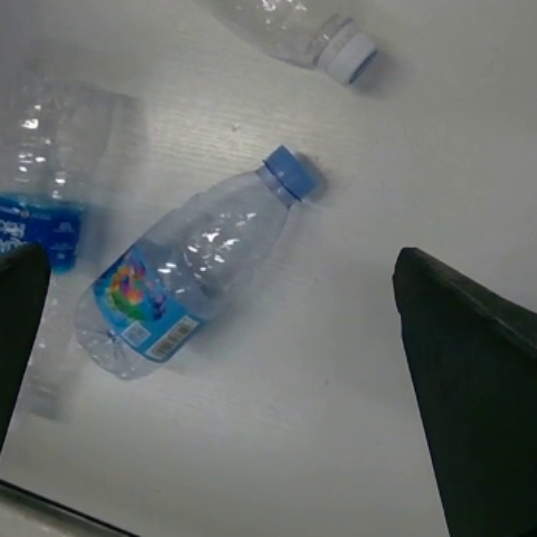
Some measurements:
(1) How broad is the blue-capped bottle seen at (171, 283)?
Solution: I'd put it at 59 millimeters.
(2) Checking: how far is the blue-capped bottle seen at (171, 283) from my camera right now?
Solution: Somewhere near 329 millimeters.
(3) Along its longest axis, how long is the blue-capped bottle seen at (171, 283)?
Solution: About 160 millimeters, I think.
